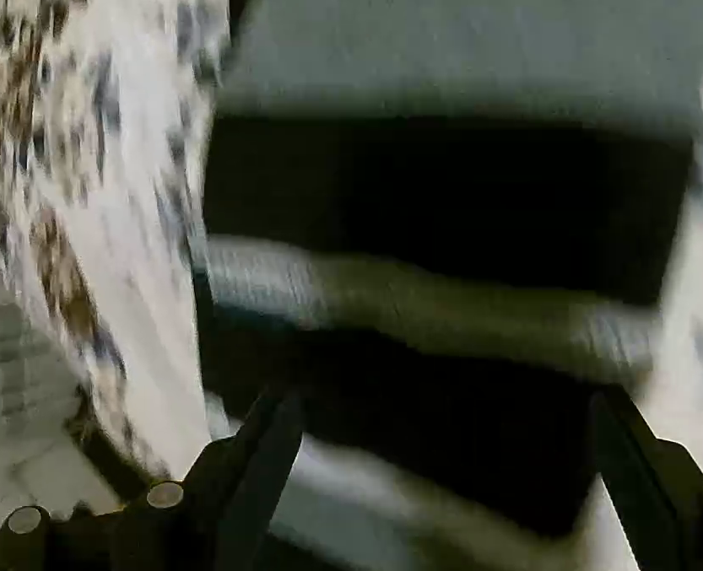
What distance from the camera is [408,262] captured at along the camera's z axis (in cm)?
19.8

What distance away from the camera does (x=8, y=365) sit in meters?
1.108

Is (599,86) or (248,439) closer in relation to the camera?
(248,439)

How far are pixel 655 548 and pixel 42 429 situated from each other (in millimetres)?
1593

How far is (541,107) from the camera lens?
158 millimetres

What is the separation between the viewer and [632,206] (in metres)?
0.144

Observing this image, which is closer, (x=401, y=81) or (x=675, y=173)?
(x=675, y=173)

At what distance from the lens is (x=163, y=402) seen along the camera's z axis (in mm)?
343

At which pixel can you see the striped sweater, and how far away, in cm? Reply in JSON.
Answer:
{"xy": [463, 36], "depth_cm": 17.0}

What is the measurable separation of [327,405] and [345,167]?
109 millimetres

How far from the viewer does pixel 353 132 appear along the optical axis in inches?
8.09

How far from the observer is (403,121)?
190 mm

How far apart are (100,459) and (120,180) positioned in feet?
4.251

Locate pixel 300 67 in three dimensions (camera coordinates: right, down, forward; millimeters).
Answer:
(-26, -98, 218)

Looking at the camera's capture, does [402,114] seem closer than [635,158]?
No

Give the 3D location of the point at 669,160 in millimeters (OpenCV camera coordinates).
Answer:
(96, -38, 133)

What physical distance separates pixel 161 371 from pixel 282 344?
133 millimetres

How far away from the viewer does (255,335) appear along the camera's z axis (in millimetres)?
260
